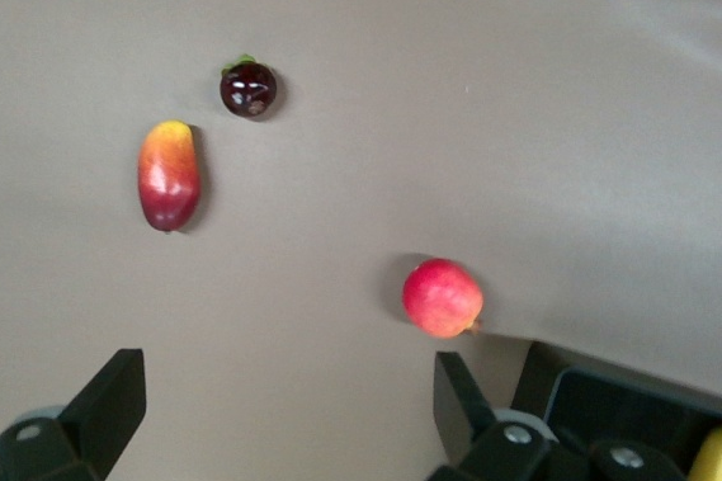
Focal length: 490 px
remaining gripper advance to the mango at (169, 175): 14.2 in
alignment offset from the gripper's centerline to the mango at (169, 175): 5.9 in left, 1.8 in up
